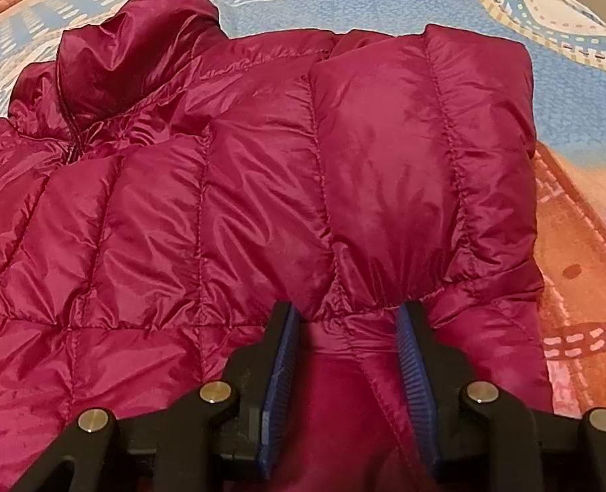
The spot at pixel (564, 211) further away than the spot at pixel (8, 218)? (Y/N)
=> N.
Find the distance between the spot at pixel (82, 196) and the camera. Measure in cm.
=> 15.8cm.
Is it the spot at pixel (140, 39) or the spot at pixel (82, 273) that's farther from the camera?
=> The spot at pixel (140, 39).
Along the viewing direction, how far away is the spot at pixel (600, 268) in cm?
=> 11.8cm.
